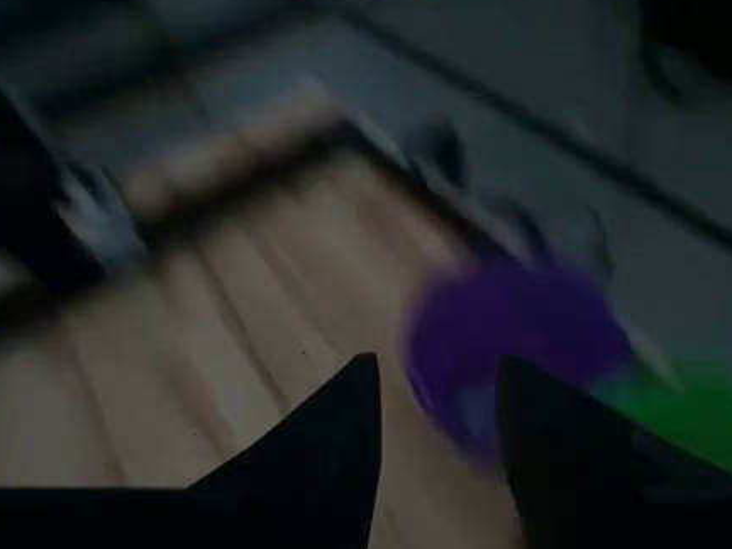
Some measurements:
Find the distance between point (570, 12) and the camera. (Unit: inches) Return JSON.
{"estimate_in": 97.9}
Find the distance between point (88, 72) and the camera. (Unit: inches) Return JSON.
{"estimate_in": 111.9}
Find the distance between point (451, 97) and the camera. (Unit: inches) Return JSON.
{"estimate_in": 86.7}
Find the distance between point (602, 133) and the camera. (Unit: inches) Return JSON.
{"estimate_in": 75.2}
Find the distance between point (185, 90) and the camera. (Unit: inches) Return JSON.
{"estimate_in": 101.2}
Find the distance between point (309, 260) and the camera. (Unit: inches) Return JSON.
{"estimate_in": 23.5}
